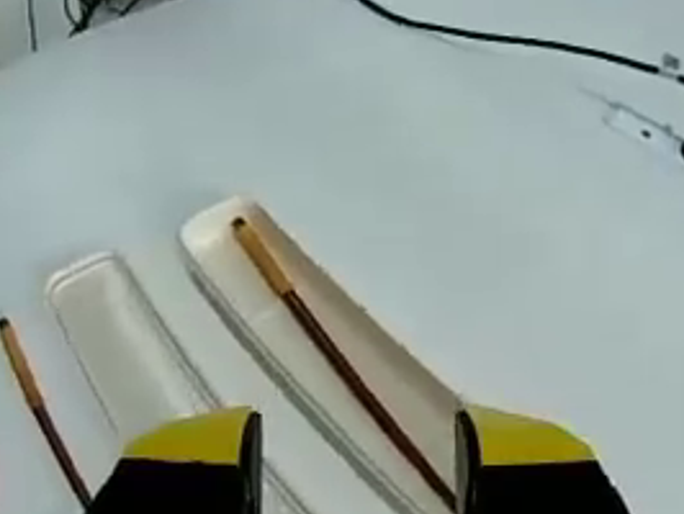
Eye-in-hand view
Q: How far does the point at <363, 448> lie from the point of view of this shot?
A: Close to 23.7 cm.
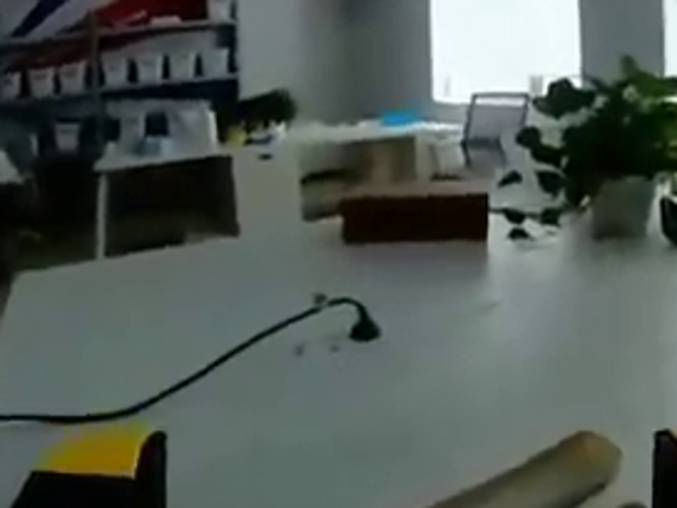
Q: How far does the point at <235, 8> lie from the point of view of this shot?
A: Close to 558.7 cm.
